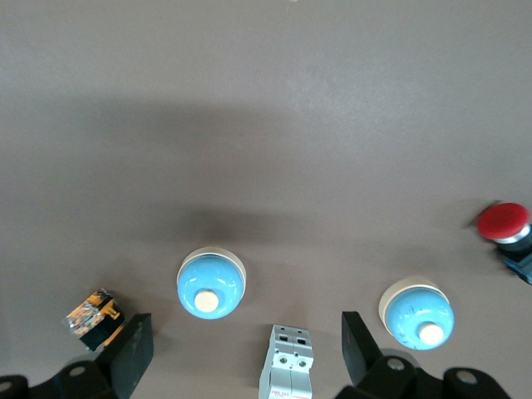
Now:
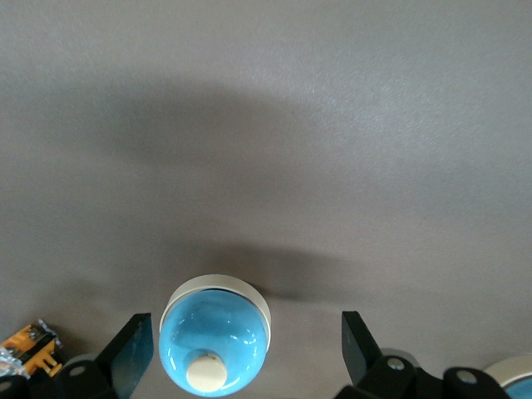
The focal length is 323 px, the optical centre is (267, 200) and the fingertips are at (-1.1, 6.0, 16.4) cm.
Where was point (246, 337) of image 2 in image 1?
[229, 282]
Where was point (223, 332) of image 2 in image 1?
[214, 279]
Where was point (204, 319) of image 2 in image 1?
[203, 272]
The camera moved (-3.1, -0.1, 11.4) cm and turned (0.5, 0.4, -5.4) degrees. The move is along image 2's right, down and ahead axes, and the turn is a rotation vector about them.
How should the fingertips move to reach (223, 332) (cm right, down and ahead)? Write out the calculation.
Match in image 1: (214, 279)
Lens distortion: small
With the camera's turn undone = (214, 279) rotated by (-0.5, -0.4, 5.4) degrees = (204, 277)
Parallax in y = 277 - 332 = -55 px
Pixels from centre = 277 - 200 = 77 px
Depth = (focal length × move down - pixels from centre × move ahead) / parallax = (323 × (-0.1) - 77 × 11.4) / (-55) = (-32.3 - 877.8) / (-55) = -910.1 / (-55) = 16.5 cm
Right of the camera = (x - centre x) × depth / focal length = (223 - 267) × 16.5 / 323 = -2.2 cm
Down from the camera = (y - centre y) × depth / focal length = (332 - 200) × 16.5 / 323 = 6.7 cm
Offset = (right, down, depth) - fingertips = (-2.2, 6.7, 16.5) - (-1.1, 6.0, 16.4) = (-1.1, 0.7, 0.1) cm
Is that point where the fingertips would close? yes
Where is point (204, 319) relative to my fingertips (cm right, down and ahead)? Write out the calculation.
Match in image 1: (203, 272)
Lens distortion: small
With the camera's turn undone = (203, 272) rotated by (-0.5, -0.4, 5.4) degrees = (194, 269)
Parallax in y = 269 - 319 = -50 px
Pixels from centre = 269 - 200 = 69 px
Depth = (focal length × move down - pixels from centre × move ahead) / parallax = (323 × (-0.1) - 69 × 11.4) / (-50) = (-32.3 - 786.6) / (-50) = -818.9 / (-50) = 16.4 cm
Right of the camera = (x - centre x) × depth / focal length = (204 - 267) × 16.4 / 323 = -3.2 cm
Down from the camera = (y - centre y) × depth / focal length = (319 - 200) × 16.4 / 323 = 6.0 cm
Offset = (right, down, depth) - fingertips = (-3.2, 6.0, 16.4) - (-1.1, 6.0, 16.4) = (-2.1, 0.0, 0.0) cm
Is that point where the fingertips would close? maybe
